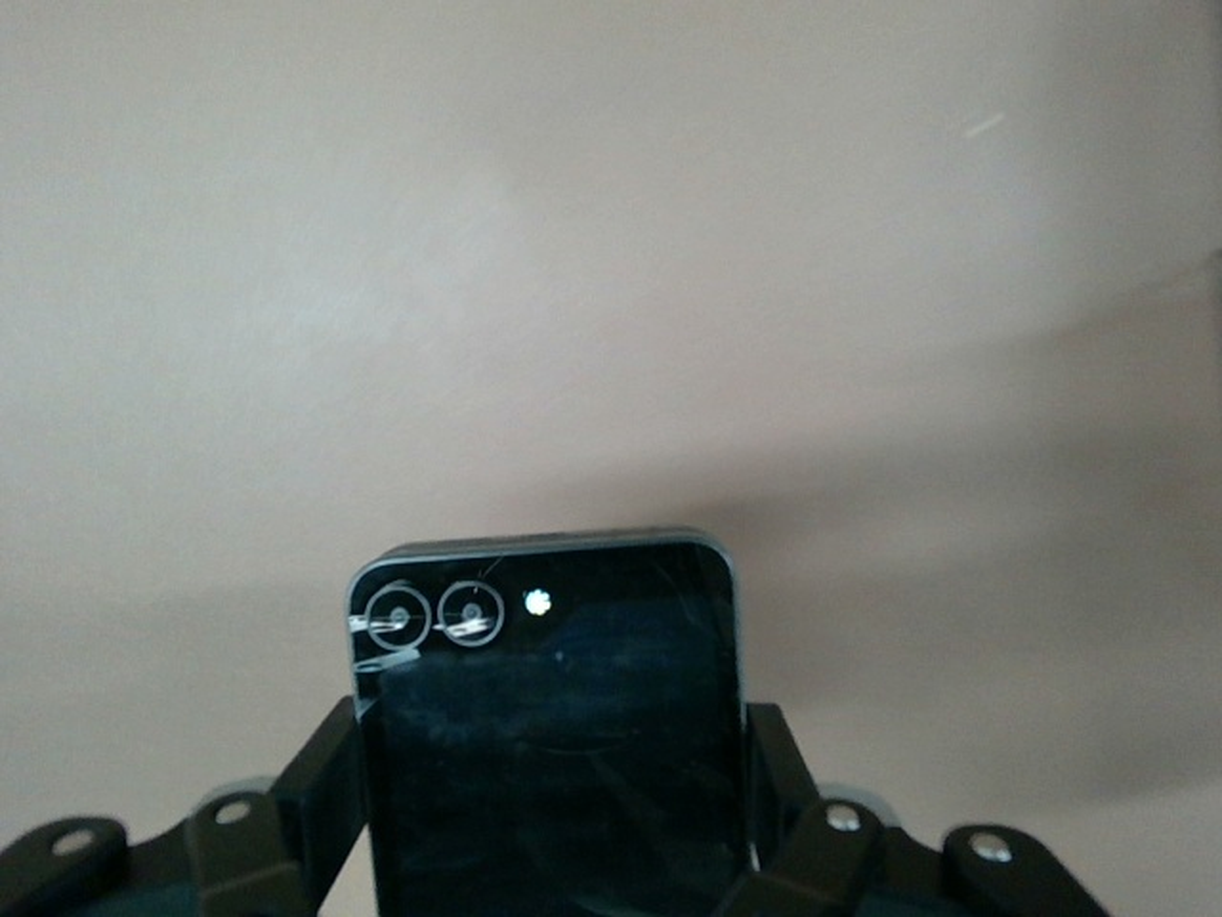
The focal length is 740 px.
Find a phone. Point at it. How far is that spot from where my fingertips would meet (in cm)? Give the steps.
Where the fingertips would meet: at (567, 730), depth ~ 16.4 cm
Phone: at (548, 688), depth ~ 14.0 cm
Ahead = object depth - fingertip depth = 14.0 - 16.4 = -2.4 cm
Right of the fingertips ~ -0.2 cm
Down from the fingertips ~ -1.7 cm
Straight-line distance = sqrt(ahead**2 + right**2 + down**2) = sqrt((-2.4)**2 + (-0.2)**2 + (-1.7)**2) = 2.9 cm
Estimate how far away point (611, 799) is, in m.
0.140
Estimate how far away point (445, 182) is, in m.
0.286
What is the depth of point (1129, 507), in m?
0.310
